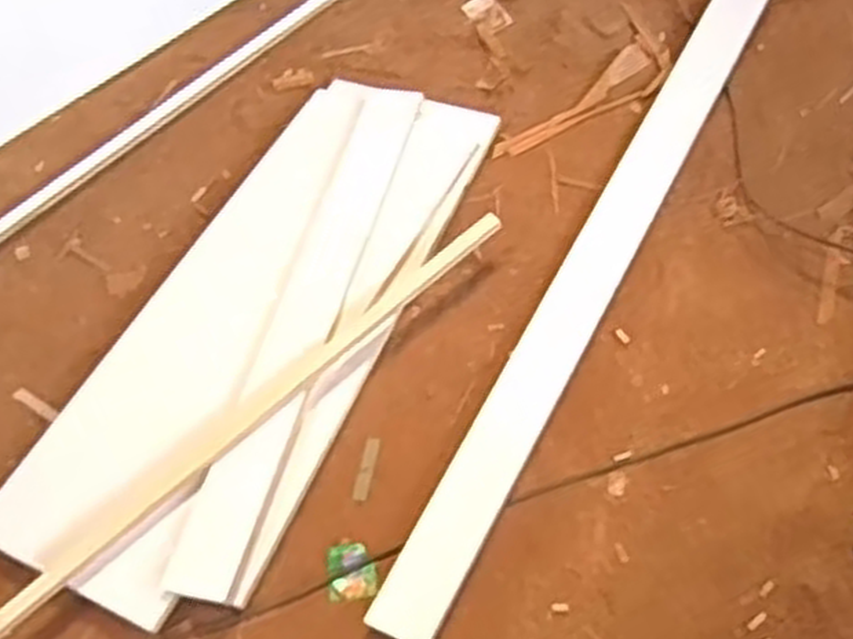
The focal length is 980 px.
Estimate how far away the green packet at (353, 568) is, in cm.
144.4
